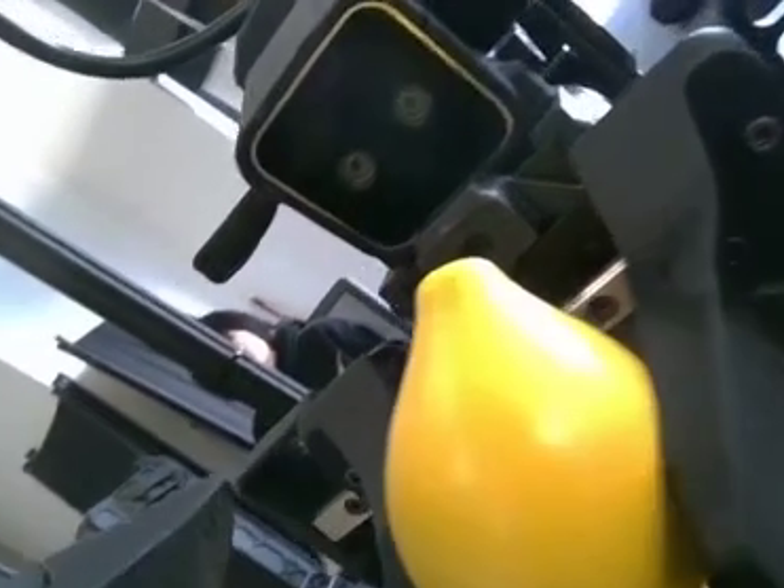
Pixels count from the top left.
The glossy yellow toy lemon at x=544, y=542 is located 3 cm from the end effector's fingertips.
